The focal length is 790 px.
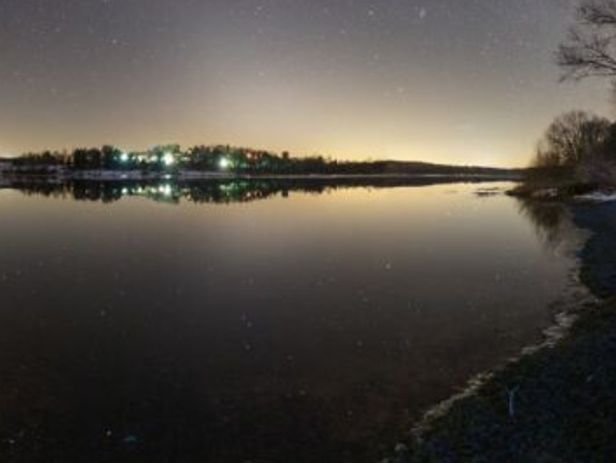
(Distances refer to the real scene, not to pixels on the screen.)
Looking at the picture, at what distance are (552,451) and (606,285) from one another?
11309 millimetres

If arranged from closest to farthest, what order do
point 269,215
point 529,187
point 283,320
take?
point 283,320 < point 269,215 < point 529,187

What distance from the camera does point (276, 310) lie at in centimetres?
1660

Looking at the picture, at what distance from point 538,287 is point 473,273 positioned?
2590 mm

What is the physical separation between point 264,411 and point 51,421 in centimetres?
255

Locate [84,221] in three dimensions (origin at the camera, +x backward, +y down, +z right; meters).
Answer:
(-36.27, -0.40, -10.53)

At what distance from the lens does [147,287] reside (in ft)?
61.4

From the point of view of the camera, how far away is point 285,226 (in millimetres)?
36832

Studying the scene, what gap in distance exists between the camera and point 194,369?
38.5 ft

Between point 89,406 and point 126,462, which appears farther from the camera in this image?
point 89,406

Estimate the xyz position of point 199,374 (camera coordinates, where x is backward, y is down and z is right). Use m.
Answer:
(-11.46, 2.03, -1.60)

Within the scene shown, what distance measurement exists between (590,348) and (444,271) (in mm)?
9356

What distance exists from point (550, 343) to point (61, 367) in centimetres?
754

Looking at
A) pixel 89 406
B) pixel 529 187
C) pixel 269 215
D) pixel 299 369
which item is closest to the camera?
pixel 89 406

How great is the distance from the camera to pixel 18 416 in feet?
29.6

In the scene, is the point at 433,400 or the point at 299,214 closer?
the point at 433,400

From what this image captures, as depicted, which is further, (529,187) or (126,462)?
(529,187)

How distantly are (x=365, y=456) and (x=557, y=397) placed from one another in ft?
10.2

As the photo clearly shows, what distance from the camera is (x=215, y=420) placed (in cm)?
948

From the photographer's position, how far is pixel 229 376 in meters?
11.4

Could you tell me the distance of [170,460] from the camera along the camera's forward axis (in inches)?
319

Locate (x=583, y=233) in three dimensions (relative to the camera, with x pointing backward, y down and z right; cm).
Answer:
(-3269, -10, 951)

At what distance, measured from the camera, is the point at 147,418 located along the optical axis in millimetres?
9371
